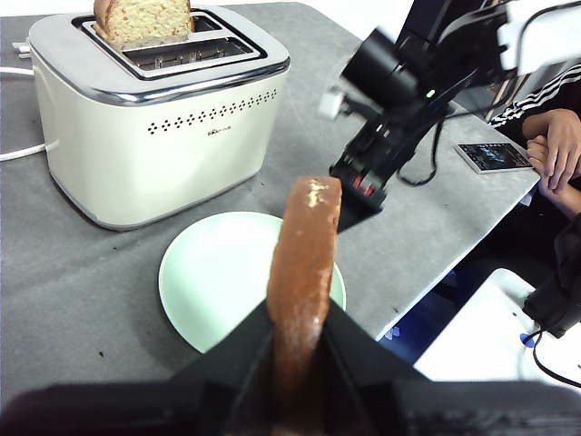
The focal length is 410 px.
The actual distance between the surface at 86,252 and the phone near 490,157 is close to 74.1 centimeters.
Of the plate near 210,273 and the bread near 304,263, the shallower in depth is the bread.
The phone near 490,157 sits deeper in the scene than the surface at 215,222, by 34.5 centimeters.
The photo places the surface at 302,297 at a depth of 10.1 centimeters.
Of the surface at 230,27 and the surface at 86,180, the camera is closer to the surface at 86,180.
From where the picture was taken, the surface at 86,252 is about 43.3 centimeters away.
